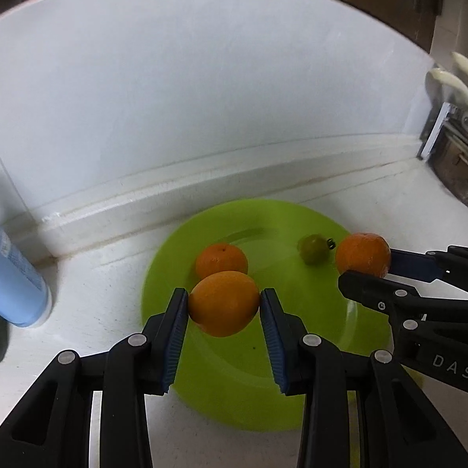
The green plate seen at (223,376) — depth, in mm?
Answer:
156
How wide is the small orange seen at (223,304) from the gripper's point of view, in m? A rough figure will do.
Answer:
0.03
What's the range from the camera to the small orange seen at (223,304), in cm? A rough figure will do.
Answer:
11
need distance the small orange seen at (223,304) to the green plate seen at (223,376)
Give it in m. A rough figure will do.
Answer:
0.09
